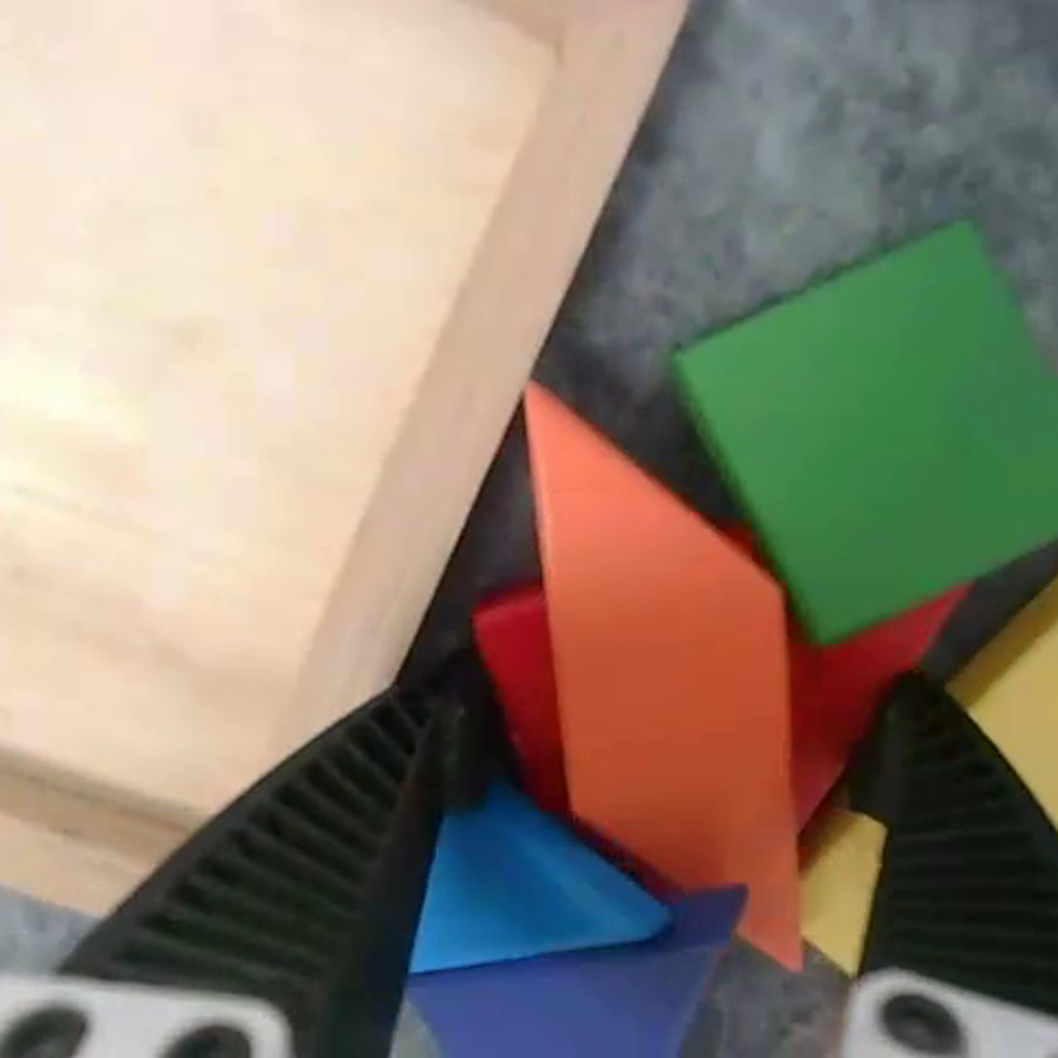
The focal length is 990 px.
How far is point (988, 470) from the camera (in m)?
0.106
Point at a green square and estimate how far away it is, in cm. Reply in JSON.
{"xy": [893, 433], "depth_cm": 10.6}
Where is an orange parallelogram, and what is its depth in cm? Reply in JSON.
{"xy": [662, 684], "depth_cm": 11.0}
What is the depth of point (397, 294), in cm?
11.1
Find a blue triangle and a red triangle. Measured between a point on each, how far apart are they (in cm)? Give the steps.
Blue triangle: pixel (499, 882), depth ≈ 11.1 cm
Red triangle: pixel (516, 662), depth ≈ 11.5 cm
Gap across the image ≈ 2.4 cm
Depth gap = 11.5 − 11.1 = 0.4 cm
Distance = √(gap across the image² + depth gap²) = √(2.4² + 0.4²) = 2.4 cm
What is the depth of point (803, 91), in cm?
11.0
